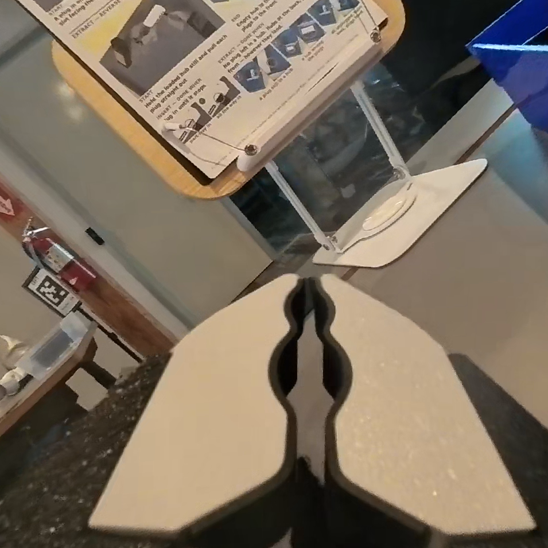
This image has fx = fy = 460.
Which one's further back, the surface at (431, 236) or the surface at (186, 309)? Answer in JSON. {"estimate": "surface at (186, 309)"}
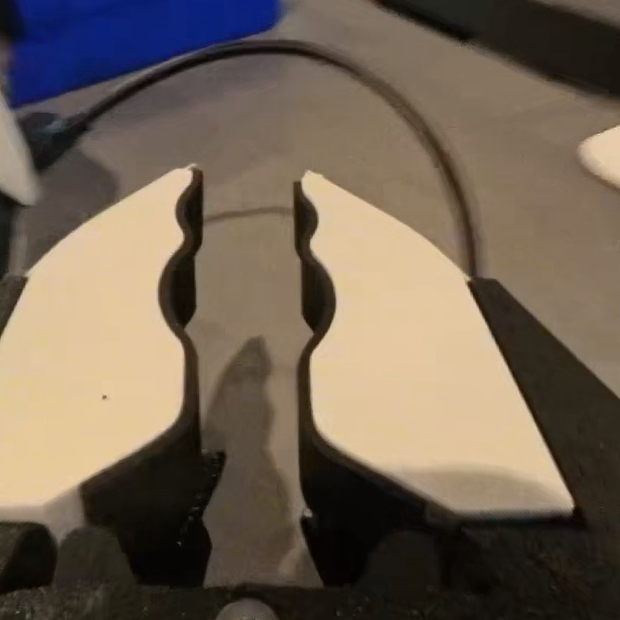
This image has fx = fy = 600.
Which one's further back, the surface at (211, 446) or the surface at (565, 236)? Answer in JSON. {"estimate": "surface at (565, 236)"}
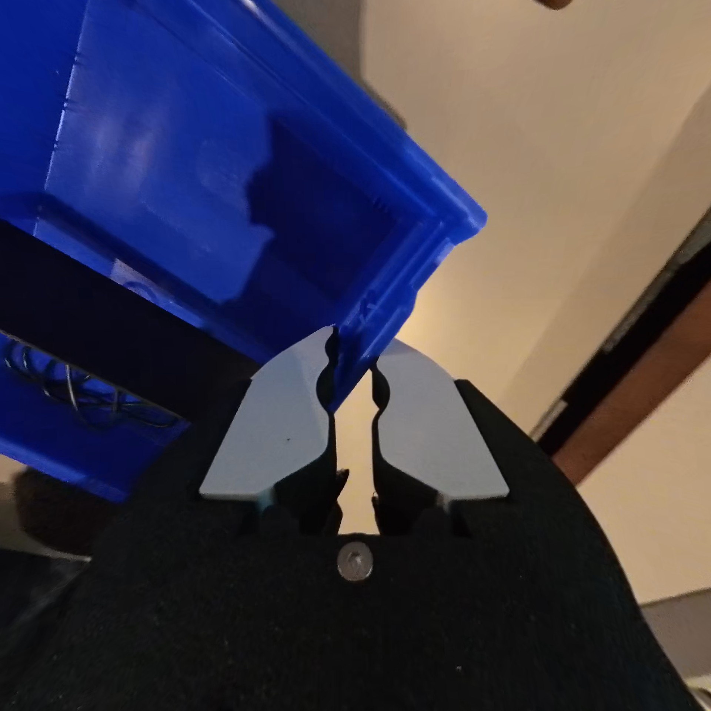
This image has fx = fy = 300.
Which one's further back, the surface at (390, 454) or the surface at (506, 240)? Answer in JSON. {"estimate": "surface at (506, 240)"}
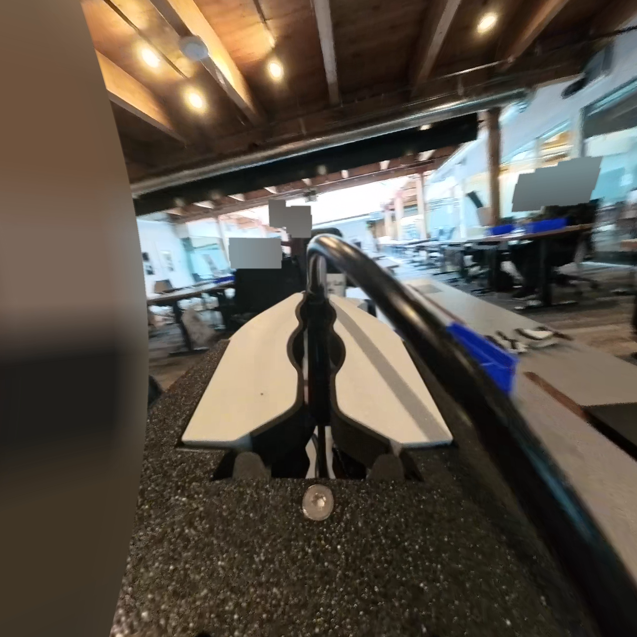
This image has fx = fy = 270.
Which one's further back, the surface at (171, 58) or the surface at (447, 400)? Answer in JSON. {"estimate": "surface at (171, 58)"}
